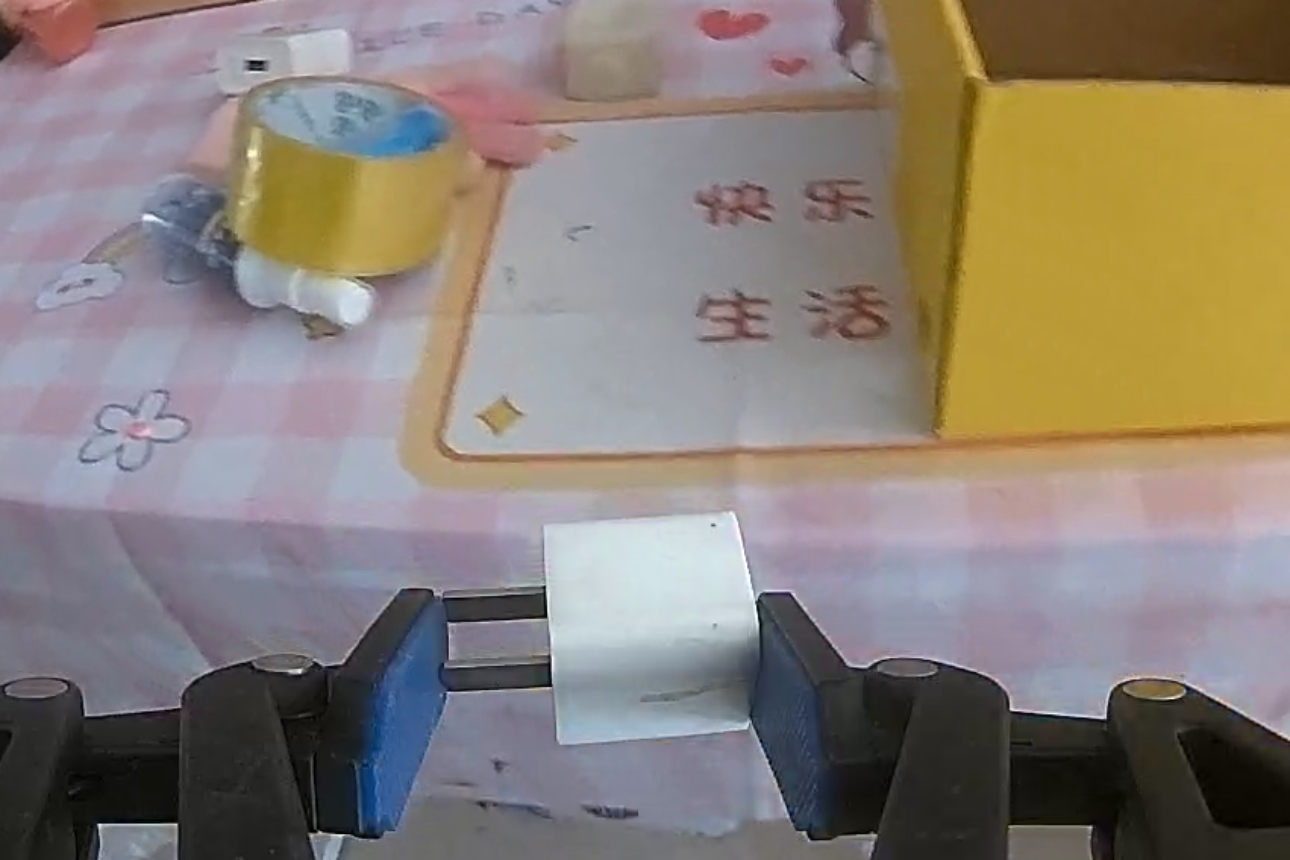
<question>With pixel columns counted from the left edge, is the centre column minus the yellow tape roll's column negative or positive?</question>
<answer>Positive</answer>
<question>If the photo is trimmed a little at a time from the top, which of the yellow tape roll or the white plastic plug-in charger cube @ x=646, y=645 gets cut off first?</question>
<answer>The yellow tape roll</answer>
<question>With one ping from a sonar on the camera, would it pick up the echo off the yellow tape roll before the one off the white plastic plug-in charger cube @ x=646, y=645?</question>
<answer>No</answer>
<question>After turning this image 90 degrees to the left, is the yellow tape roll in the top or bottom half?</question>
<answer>Bottom</answer>
